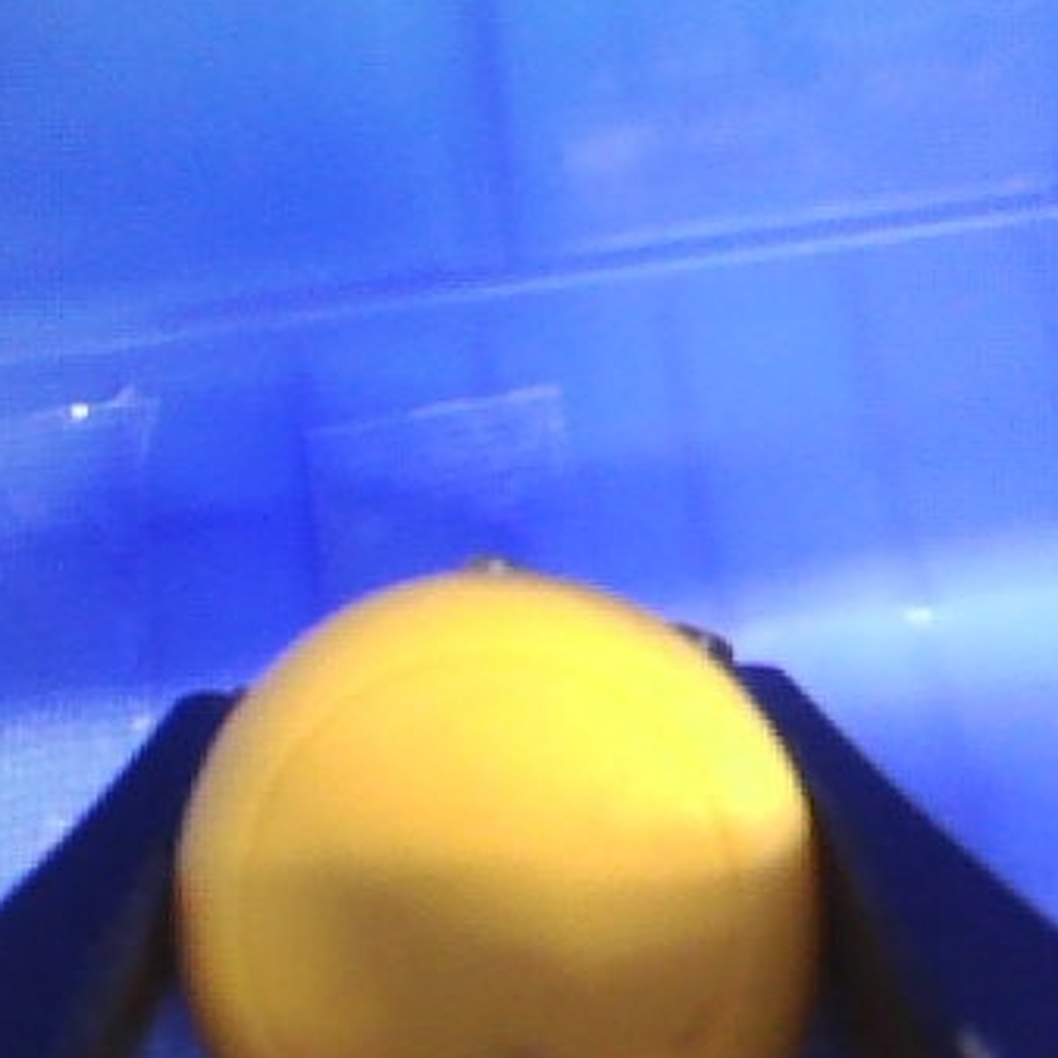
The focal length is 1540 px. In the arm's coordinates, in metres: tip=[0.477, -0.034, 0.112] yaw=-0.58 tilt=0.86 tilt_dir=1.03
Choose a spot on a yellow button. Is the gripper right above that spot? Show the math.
Yellow button: at (502, 871)
Where the gripper would land: (493, 806)
Gap right in the image ~ 0.002 m
Gap up in the image ~ -0.010 m
Image right, in the arm's axes = (cos(yaw), sin(yaw)) = (cos(-0.58), sin(-0.58)) = (0.836, -0.548)
Image up, in the arm's axes = (-sin(yaw), cos(yaw)) = (0.548, 0.836)
Move = gap right * image right + gap up * image up = 0.002 * (0.836, -0.548) + (-0.010) * (0.548, 0.836) = (-0.004, -0.009) m
Target = tip + move = (0.477, -0.034) + (-0.004, -0.009) = (0.473, -0.043) m
Distance to move = sqrt((-0.004)**2 + (-0.009)**2) = 0.010 m
Lined up (within 0.02 m)? 0.010 < 0.02, so yes
